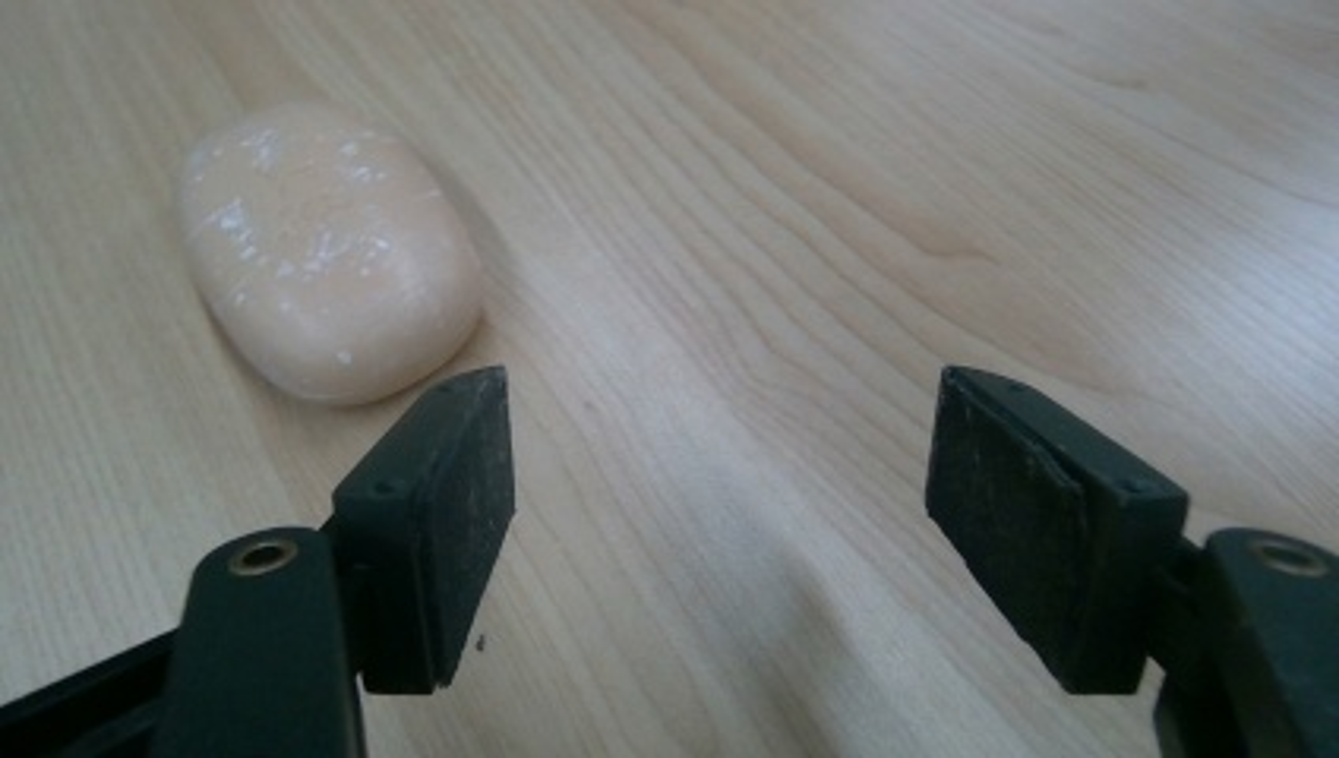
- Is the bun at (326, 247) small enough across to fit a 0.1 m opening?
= yes
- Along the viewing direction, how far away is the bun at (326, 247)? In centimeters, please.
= 14.6
